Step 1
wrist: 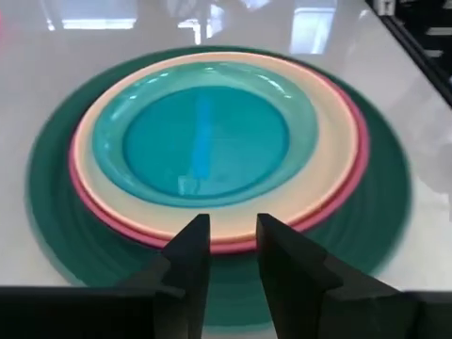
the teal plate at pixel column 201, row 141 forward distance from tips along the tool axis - 11.6 centimeters
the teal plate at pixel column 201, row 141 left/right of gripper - left
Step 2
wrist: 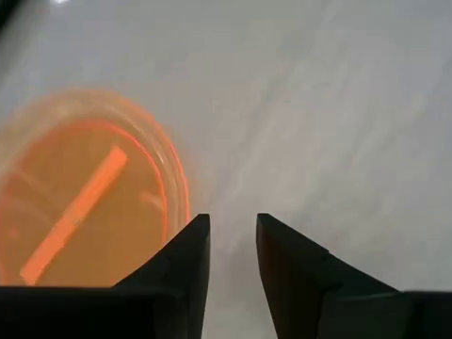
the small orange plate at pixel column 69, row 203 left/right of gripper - left
